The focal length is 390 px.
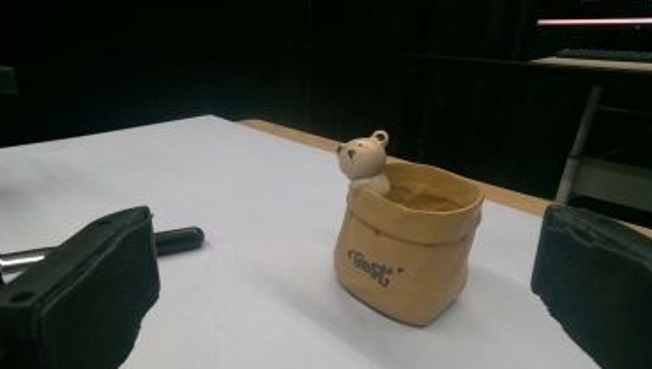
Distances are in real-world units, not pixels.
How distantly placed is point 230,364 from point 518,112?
189.0 centimetres

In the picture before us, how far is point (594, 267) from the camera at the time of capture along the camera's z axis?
0.067m

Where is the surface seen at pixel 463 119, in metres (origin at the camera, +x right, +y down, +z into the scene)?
(0.640, -0.304, 1.823)

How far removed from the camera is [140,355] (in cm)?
19.8

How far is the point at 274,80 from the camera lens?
1.544 m

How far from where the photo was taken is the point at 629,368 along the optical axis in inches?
2.49

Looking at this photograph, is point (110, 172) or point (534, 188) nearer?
point (110, 172)

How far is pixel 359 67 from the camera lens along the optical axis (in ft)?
5.268

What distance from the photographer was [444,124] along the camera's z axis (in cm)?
171.3

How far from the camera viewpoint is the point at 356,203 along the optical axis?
0.737ft

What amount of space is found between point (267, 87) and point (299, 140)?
947 mm

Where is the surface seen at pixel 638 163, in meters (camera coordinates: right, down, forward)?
(1.262, -0.085, 1.602)

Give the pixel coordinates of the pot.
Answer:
(409, 249)

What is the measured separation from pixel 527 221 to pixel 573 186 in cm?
135.0

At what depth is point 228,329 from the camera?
22.0cm

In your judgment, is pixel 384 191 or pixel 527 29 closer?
pixel 384 191

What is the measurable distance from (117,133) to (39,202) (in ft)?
0.824

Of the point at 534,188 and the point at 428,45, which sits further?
the point at 534,188

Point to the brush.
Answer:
(20,262)
